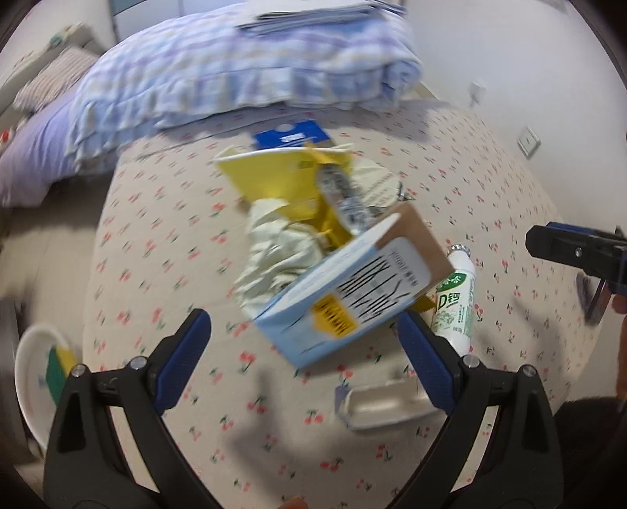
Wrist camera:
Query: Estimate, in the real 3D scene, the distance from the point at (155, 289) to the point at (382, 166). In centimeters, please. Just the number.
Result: 29.9
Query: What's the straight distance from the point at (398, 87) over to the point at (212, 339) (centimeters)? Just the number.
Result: 38.8
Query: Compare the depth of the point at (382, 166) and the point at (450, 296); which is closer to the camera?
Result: point at (450, 296)
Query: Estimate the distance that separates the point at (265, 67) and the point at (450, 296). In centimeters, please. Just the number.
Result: 34.2
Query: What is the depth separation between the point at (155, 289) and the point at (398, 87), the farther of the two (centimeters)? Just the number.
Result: 8.3
